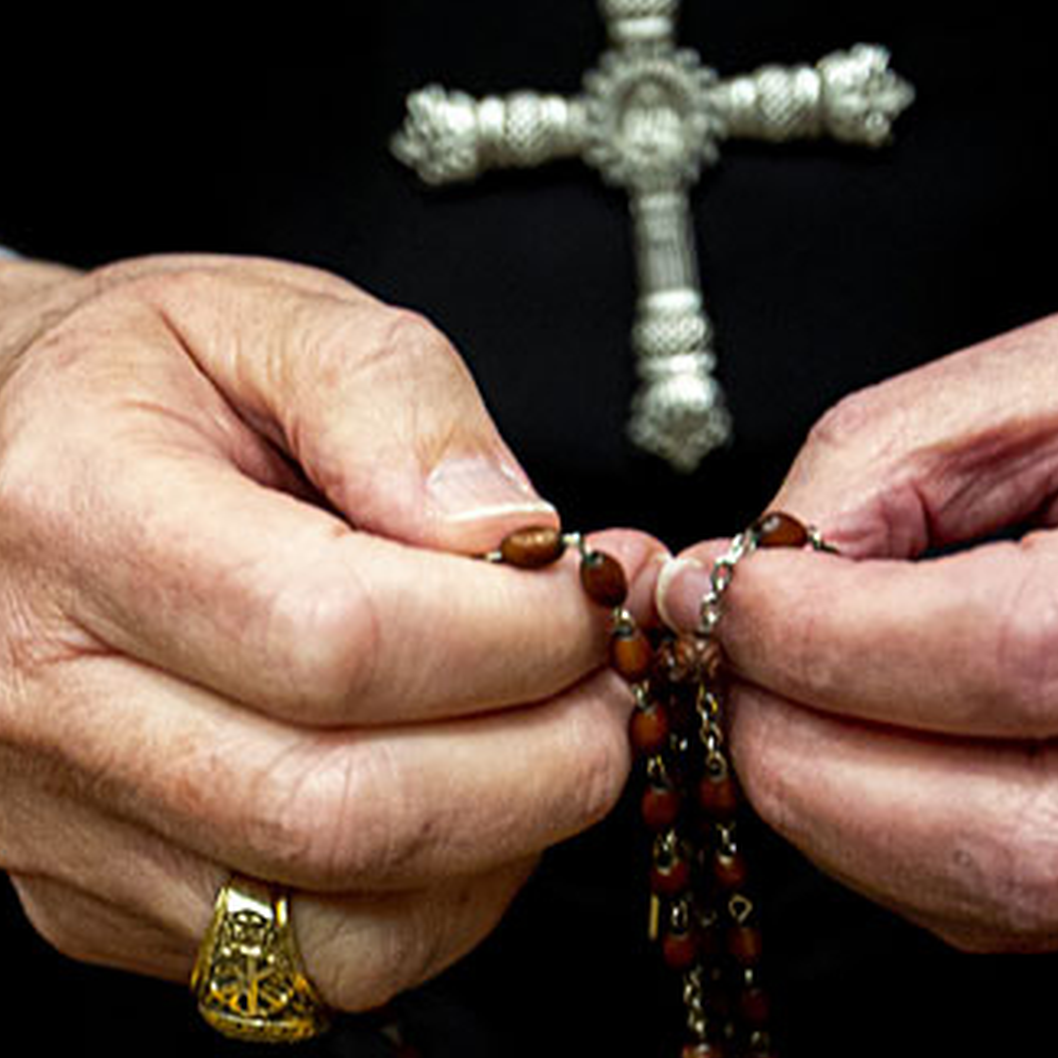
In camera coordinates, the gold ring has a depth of 22.6 cm.
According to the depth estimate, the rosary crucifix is 28.9 cm from the camera.
